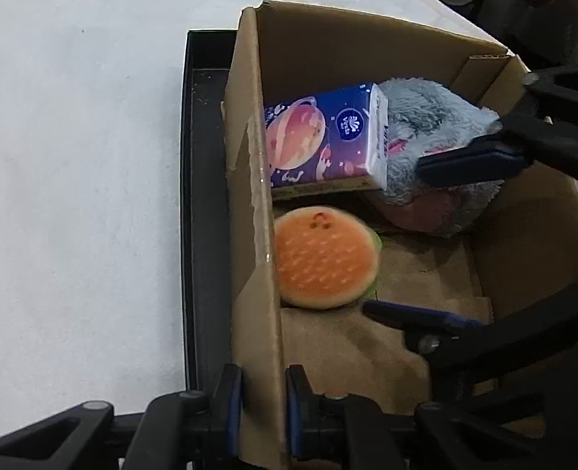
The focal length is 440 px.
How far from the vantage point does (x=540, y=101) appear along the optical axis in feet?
0.473

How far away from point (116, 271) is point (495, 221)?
0.708ft

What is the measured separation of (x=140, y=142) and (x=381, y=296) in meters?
0.172

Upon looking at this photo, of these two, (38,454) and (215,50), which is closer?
(38,454)

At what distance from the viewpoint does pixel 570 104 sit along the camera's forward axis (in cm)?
12.9

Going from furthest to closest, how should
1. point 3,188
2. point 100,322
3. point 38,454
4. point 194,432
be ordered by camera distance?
point 3,188, point 100,322, point 194,432, point 38,454

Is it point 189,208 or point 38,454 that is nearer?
point 38,454

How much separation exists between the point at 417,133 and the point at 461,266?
0.300ft

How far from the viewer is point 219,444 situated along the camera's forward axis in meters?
0.094

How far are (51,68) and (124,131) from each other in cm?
9.4

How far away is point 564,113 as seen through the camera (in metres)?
0.136

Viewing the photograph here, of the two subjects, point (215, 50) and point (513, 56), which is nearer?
point (513, 56)

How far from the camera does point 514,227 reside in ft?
0.735

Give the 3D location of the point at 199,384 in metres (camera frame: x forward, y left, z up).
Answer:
(0.205, 0.044, -0.073)

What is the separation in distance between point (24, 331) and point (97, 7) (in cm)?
27.3

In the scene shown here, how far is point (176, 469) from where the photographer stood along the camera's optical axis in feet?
0.224

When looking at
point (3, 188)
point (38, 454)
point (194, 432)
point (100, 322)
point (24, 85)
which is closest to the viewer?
point (38, 454)

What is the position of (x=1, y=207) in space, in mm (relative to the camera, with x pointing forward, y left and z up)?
(226, 172, 20)

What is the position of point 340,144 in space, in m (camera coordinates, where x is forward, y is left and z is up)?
(0.202, -0.024, 0.042)

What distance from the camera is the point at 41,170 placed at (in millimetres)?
241

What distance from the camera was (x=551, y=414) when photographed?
0.089 meters

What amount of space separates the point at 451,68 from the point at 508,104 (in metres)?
0.039

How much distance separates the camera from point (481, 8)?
58.8cm
